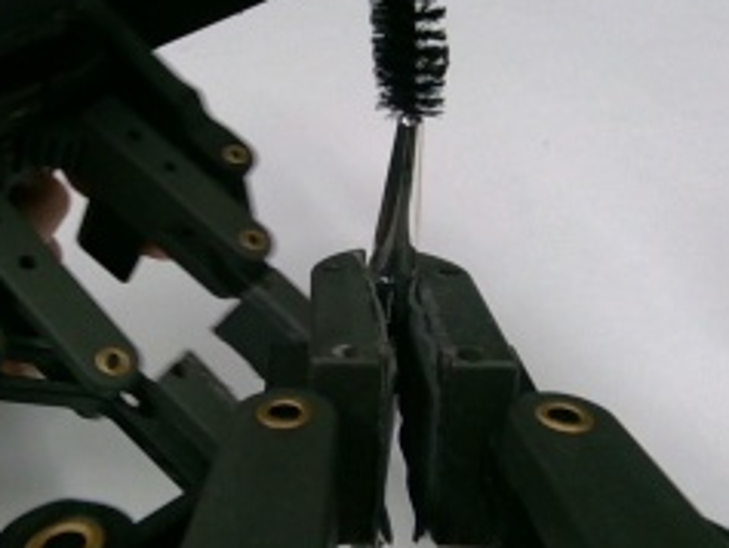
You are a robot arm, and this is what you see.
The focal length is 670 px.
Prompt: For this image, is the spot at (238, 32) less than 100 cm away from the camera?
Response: Yes.

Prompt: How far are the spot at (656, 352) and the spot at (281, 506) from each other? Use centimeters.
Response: 23.5 cm.

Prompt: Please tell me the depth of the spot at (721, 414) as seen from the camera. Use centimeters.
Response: 24.0 cm.

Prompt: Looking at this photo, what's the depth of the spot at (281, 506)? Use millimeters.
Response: 56 mm.

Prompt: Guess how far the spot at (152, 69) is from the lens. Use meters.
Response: 0.156 m.

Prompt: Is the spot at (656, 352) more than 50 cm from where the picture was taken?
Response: No.

